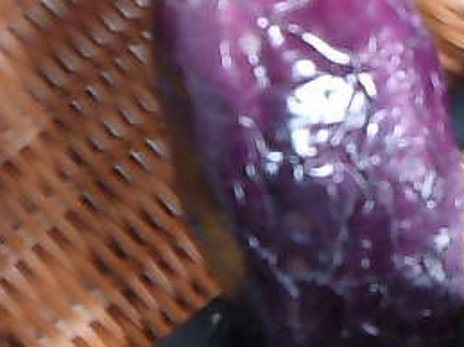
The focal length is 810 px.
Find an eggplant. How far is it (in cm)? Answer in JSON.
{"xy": [303, 81], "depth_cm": 9.7}
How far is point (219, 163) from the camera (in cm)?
9.8
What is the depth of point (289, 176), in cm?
9.9
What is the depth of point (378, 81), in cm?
10.2
